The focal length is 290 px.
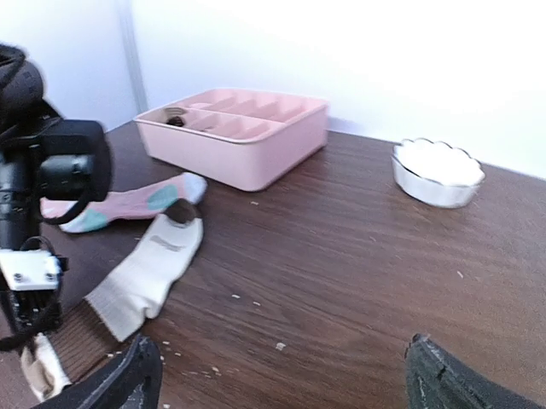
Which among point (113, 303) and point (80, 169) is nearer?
point (80, 169)

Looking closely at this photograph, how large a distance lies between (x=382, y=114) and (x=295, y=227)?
34.3cm

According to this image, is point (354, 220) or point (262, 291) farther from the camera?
point (354, 220)

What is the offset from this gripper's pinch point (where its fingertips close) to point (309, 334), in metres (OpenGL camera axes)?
(0.025, -0.055, -0.130)

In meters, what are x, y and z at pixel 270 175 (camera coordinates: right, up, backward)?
(-0.010, 0.038, -0.407)

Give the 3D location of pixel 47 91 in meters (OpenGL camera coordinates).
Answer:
(-0.611, 0.296, -0.561)

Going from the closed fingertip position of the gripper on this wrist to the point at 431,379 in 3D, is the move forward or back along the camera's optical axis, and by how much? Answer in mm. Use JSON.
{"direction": "back", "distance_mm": 20}

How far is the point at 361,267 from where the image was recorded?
28.1cm

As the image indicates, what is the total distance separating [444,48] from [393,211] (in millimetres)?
332

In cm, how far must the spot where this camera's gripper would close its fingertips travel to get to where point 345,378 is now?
13.2

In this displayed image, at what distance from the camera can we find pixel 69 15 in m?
0.54

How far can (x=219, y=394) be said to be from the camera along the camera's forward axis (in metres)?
0.18

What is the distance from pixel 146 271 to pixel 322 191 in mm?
252

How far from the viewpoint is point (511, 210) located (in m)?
0.34

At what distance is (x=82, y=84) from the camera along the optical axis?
65.4 centimetres

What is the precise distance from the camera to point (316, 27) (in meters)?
0.50

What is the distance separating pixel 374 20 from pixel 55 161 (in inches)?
21.23

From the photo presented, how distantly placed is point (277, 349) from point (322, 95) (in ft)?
1.67

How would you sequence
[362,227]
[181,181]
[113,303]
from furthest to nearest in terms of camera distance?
[181,181], [362,227], [113,303]

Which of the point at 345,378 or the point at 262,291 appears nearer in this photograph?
the point at 345,378

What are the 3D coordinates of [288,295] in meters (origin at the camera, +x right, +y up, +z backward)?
(0.011, -0.086, -0.259)

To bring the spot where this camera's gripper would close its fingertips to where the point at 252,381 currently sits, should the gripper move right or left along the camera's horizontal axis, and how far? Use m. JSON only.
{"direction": "left", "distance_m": 0.021}

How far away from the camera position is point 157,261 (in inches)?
11.76

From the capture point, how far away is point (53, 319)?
142 mm

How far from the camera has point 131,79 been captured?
0.80 metres

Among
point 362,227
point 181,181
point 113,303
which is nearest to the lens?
point 113,303

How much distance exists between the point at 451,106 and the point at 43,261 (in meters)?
0.63
